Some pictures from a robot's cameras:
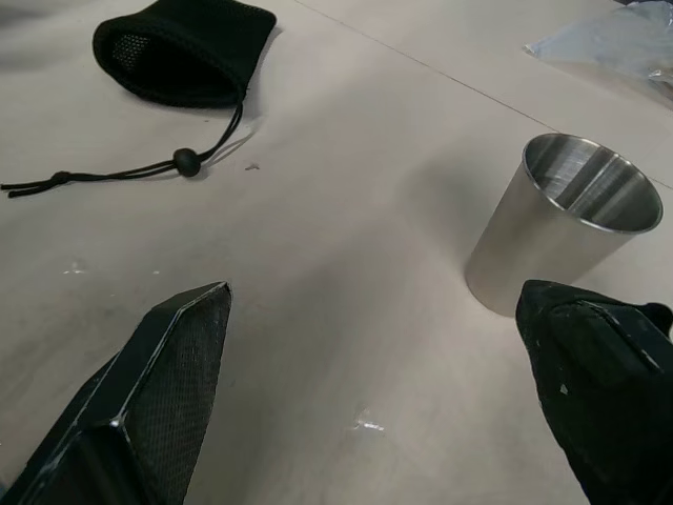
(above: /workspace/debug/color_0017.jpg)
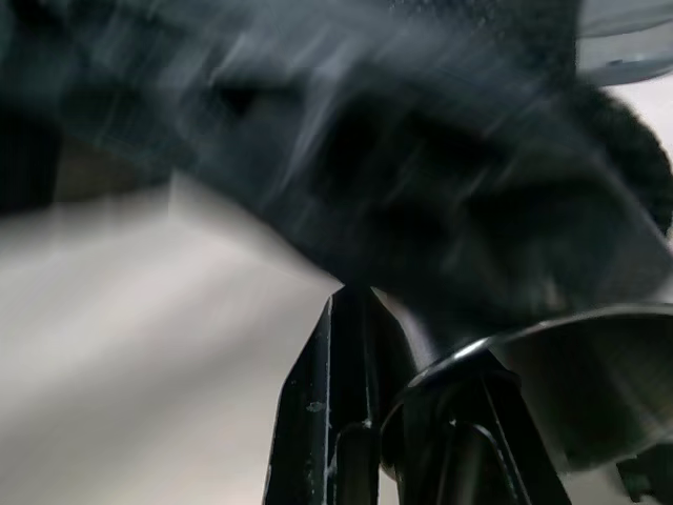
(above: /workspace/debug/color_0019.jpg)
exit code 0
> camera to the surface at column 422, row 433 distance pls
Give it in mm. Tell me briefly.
About 63 mm.
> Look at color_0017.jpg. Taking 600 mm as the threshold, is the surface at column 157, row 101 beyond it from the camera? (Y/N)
N.
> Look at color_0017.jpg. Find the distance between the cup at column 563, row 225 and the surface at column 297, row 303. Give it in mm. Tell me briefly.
About 120 mm.
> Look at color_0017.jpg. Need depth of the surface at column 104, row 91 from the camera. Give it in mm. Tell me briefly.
Somewhere near 275 mm.
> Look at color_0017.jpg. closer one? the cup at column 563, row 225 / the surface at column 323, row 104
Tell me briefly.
The cup at column 563, row 225 is closest.
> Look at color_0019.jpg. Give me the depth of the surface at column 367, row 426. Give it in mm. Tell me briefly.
About 58 mm.
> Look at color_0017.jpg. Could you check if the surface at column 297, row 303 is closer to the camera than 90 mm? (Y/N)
N.
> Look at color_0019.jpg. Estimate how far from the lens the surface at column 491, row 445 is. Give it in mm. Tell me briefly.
59 mm from the camera.
